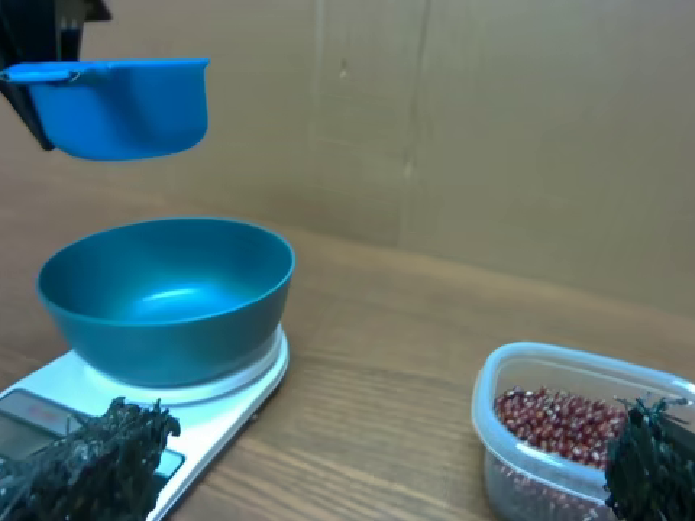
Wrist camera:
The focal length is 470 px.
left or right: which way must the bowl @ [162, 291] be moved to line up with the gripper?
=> right
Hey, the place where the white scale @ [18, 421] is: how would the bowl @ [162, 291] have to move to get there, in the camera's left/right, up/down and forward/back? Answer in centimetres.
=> 4.2 centimetres left, 7.5 centimetres down, 10.1 centimetres back
